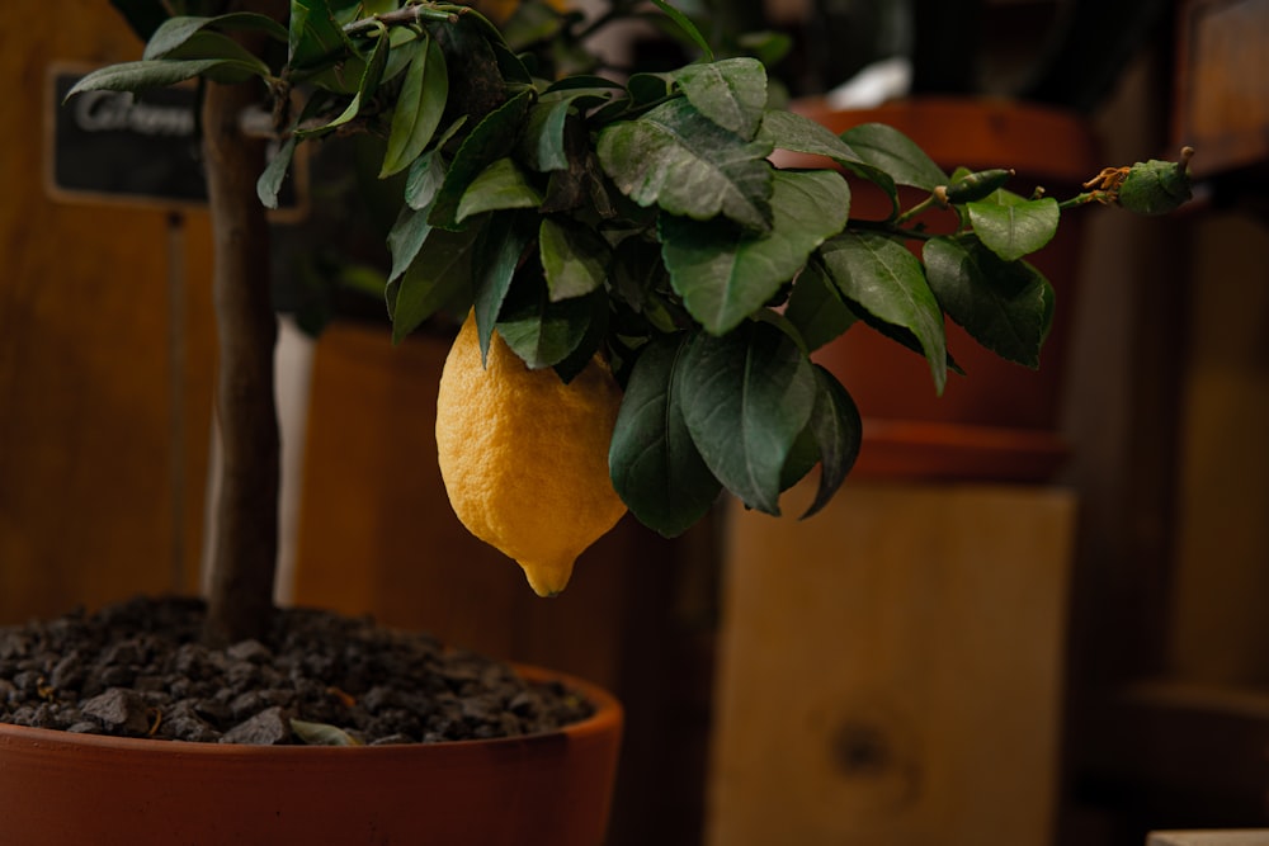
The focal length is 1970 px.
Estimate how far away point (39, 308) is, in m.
0.960
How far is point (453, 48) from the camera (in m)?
0.608
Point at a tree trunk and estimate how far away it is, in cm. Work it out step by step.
Position in the image: (239, 374)
Edge pixels: (244, 638), (254, 4)
Span in pixels = √((254 − 244)² + (638 − 4)²) = 634 px
Actual span ≈ 23.4 cm
Depth = focal length × actual span ÷ span in pixels = 1970 × 23.4 ÷ 634 = 72.7 cm
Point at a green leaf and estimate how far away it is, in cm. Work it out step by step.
Position in the image: (659, 447)
Edge pixels: (649, 345), (669, 535)
Span in pixels = √((669 − 649)² + (535 − 345)²) = 191 px
Actual span ≈ 5.7 cm
Depth = focal length × actual span ÷ span in pixels = 1970 × 5.7 ÷ 191 = 58.8 cm
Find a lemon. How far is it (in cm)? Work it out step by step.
Position in the image: (528, 455)
Edge pixels: (470, 313), (571, 572)
Span in pixels = √((571 − 470)² + (572 − 313)²) = 278 px
Actual span ≈ 8.8 cm
Depth = focal length × actual span ÷ span in pixels = 1970 × 8.8 ÷ 278 = 62.4 cm
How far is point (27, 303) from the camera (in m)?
0.955
